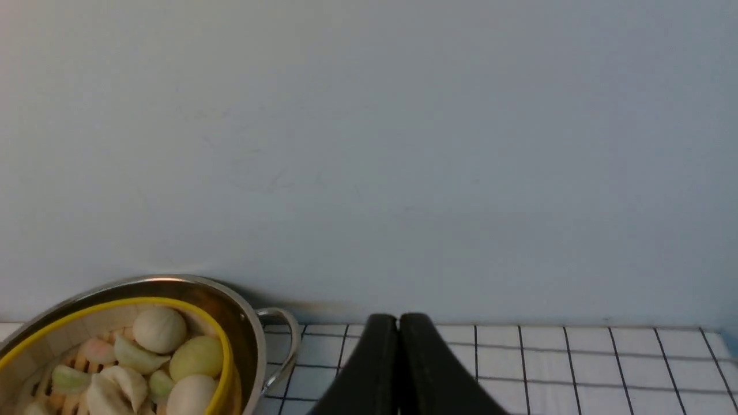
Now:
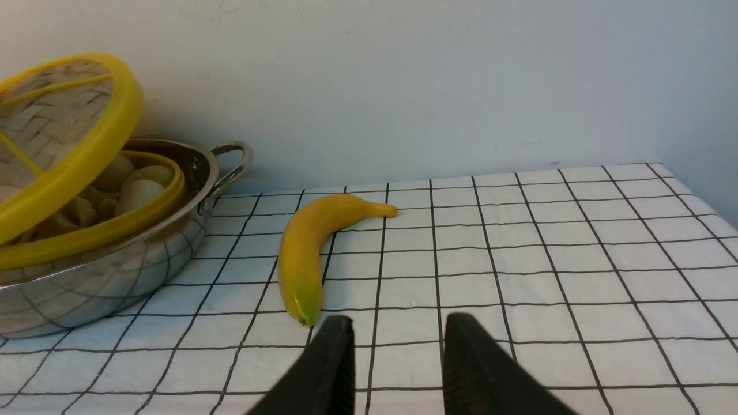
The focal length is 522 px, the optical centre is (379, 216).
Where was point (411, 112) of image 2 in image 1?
[463, 272]
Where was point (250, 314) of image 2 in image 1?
out of view
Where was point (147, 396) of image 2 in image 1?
out of view
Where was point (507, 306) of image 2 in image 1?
out of view
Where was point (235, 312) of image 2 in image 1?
out of view
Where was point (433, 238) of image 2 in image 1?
out of view
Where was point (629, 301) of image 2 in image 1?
out of view
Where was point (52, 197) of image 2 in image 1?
out of view
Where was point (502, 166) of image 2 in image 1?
[551, 317]
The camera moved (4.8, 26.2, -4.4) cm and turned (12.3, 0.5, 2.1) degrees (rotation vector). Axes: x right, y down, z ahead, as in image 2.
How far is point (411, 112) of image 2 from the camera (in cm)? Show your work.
Same point in image 1: (463, 272)
Lens distortion: small
Corrected for the turn = (463, 272) rotated by (-12.3, -0.5, -2.1) degrees = (466, 386)
Disparity in y = 386 - 112 = 274 px
Pixels from centre = 386 - 216 = 170 px
Depth = (focal length * move down - pixels from centre * move ahead) / disparity = (522 * 26.2 - 170 * (-4.4)) / 274 = (13676.4 - (-748)) / 274 = 14424.4 / 274 = 52.6 cm
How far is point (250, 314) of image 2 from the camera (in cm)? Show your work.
Same point in image 1: out of view, so can't triangulate
Depth by eye ~ 38.2 cm
